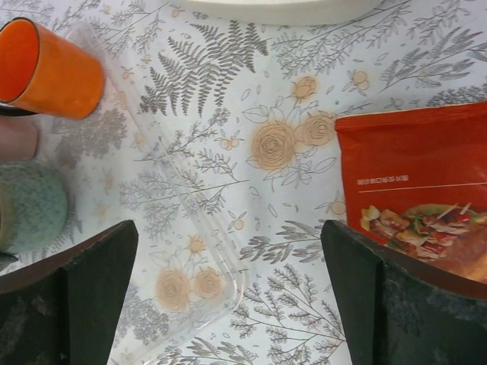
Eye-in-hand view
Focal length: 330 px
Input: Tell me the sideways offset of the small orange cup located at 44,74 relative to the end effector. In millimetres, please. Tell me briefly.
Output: From here, 182 millimeters left.
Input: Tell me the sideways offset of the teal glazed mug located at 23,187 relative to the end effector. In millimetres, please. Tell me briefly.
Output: From here, 213 millimeters left.
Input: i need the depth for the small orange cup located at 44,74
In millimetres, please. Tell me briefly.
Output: 320 millimeters, roughly.
